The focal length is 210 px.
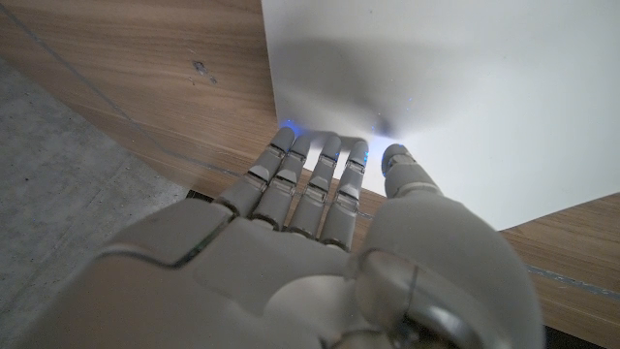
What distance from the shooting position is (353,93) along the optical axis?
0.450ft

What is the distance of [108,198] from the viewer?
585 millimetres

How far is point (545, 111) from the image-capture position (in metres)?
0.11

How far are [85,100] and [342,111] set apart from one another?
1.636ft

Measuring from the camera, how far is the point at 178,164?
491 mm

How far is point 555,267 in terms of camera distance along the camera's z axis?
0.755ft

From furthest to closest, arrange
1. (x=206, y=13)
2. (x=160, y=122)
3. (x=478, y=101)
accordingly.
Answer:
(x=160, y=122) → (x=206, y=13) → (x=478, y=101)

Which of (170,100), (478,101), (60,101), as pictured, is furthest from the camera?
(60,101)

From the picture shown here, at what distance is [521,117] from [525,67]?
1.02 inches

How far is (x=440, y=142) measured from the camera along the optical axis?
14.4 cm

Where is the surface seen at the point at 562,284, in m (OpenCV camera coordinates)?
(0.294, 0.112, 0.254)

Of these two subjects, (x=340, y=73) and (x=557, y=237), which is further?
(x=557, y=237)

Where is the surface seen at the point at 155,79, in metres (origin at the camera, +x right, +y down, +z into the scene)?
(-0.177, -0.106, 0.241)

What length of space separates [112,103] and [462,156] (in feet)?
1.58

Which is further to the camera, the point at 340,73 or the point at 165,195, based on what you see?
the point at 165,195

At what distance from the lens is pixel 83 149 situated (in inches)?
20.01

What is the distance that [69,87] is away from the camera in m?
0.36

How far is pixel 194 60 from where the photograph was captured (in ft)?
0.63

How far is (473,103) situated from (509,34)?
0.03 meters

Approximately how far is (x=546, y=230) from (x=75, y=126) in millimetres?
811

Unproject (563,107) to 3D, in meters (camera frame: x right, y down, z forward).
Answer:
(0.124, -0.035, 0.107)

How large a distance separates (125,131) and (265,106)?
421 millimetres

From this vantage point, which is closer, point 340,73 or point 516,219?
point 340,73
